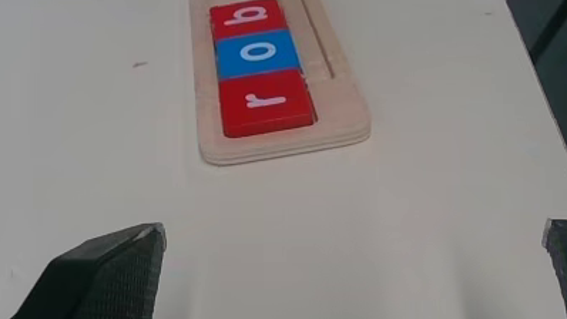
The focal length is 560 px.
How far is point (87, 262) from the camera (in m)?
0.08
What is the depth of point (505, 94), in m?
0.22
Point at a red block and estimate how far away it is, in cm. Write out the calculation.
Position in the image: (259, 104)
Opposite edges: (221, 110), (310, 95)
Size in the image = √((310 − 221)² + (110 − 95)²) = 90 px
Real size ≈ 3.4 cm
Depth = focal length × real size / size in the image = 560 × 3.4 / 90 = 21.2 cm
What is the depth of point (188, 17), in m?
0.27
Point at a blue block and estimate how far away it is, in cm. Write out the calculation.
Position in the image: (250, 54)
Opposite edges: (217, 60), (294, 47)
Size in the image = √((294 − 217)² + (60 − 47)²) = 78 px
Real size ≈ 3.3 cm
Depth = focal length × real size / size in the image = 560 × 3.3 / 78 = 23.7 cm
